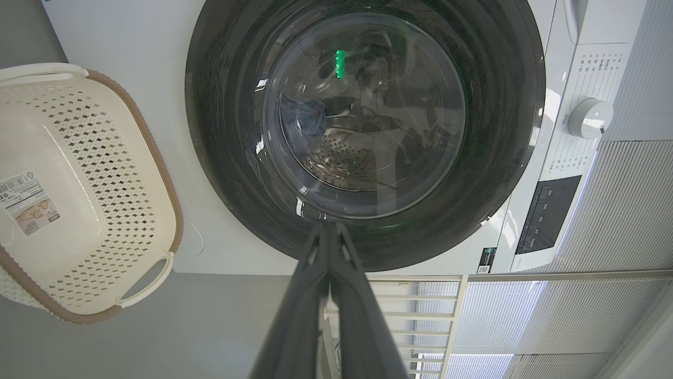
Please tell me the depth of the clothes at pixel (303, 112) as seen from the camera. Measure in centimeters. 40.3
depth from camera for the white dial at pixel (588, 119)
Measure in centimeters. 31.9
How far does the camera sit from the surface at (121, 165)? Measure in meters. 0.408
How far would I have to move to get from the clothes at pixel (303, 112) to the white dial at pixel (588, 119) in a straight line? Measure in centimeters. 39.0
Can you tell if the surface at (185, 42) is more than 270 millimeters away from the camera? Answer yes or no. Yes.
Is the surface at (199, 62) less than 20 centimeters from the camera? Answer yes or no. No.
